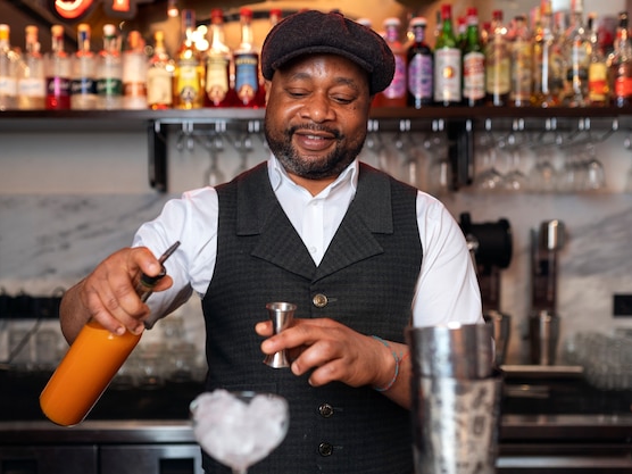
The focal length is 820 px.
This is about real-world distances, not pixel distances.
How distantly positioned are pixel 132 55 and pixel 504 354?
5.16 ft

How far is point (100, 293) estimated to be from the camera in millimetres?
1139

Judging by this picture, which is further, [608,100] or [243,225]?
[608,100]

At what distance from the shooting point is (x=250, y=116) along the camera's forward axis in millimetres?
2532

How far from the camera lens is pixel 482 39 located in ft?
9.18

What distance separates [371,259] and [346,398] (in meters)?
0.27

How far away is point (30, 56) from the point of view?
2.65 metres

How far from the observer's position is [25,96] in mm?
2654

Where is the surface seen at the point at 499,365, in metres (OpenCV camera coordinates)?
(0.62, 0.44, 2.79)

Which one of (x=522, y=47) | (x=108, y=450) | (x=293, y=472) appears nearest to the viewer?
(x=293, y=472)

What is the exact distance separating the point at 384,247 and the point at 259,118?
1056 millimetres

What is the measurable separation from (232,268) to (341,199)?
0.28m

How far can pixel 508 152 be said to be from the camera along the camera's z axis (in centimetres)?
295

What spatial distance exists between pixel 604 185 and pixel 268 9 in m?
1.32

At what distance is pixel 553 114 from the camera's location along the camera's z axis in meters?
2.58

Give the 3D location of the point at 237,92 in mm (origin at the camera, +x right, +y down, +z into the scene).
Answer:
(-254, -464, 2644)

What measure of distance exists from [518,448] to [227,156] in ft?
4.65

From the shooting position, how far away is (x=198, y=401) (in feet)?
2.79

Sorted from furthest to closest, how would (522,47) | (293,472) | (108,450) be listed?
(522,47), (108,450), (293,472)

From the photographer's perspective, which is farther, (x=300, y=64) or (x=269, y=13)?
(x=269, y=13)

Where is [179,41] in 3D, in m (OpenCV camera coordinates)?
(-0.49, -0.70, 2.93)

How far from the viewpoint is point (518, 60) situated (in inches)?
106

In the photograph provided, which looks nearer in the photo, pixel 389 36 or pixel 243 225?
pixel 243 225
